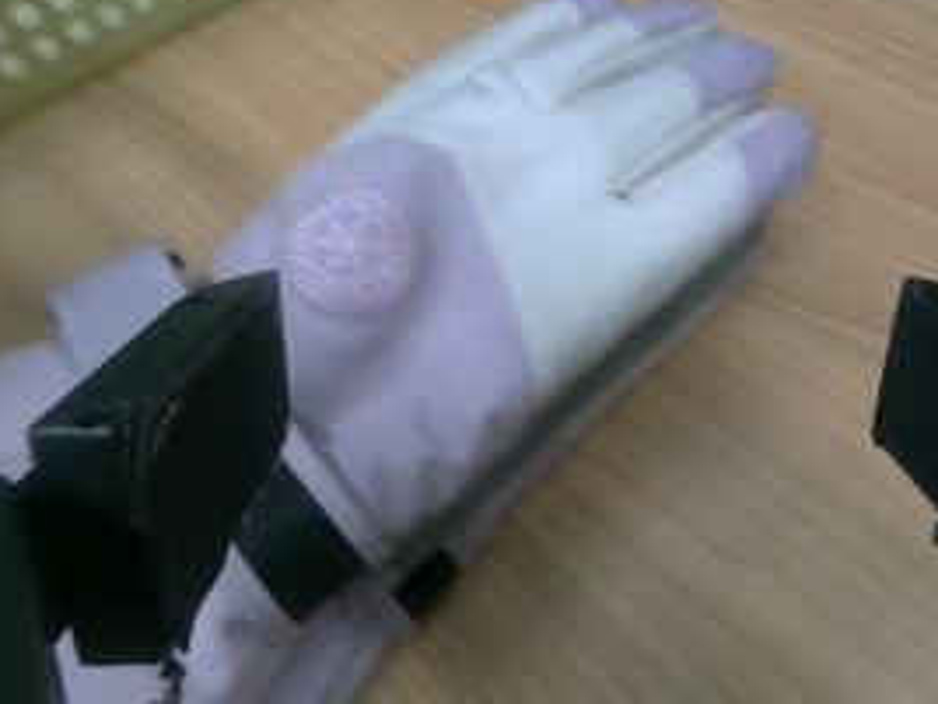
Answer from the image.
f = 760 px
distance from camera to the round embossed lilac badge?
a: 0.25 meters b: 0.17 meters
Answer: b
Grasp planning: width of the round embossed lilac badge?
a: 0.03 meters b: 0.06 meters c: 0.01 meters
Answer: a
